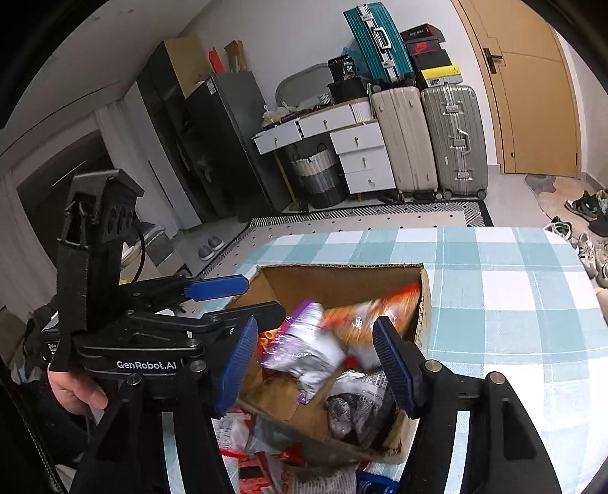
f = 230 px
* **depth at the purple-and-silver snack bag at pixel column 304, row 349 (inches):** 9
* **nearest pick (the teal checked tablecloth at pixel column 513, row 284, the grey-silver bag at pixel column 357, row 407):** grey-silver bag
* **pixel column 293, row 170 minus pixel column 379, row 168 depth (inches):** 20
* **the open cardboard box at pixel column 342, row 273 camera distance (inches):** 10
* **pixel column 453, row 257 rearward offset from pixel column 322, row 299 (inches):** 2
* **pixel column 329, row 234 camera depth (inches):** 22
